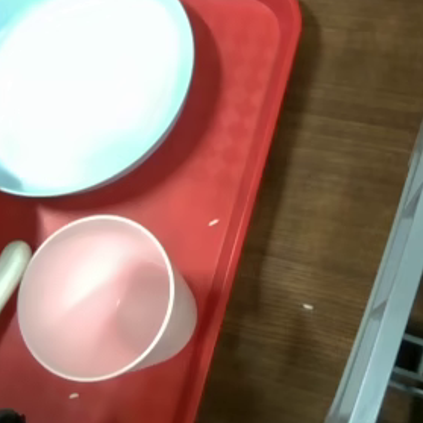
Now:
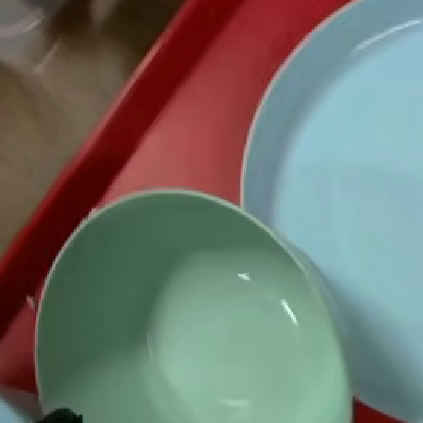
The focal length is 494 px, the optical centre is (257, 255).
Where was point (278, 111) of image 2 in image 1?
out of view
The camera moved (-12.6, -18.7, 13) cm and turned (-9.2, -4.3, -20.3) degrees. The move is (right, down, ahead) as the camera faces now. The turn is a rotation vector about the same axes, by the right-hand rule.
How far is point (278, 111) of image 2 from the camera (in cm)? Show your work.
In image 1: out of view, so can't triangulate
Estimated depth ≈ 20.9 cm
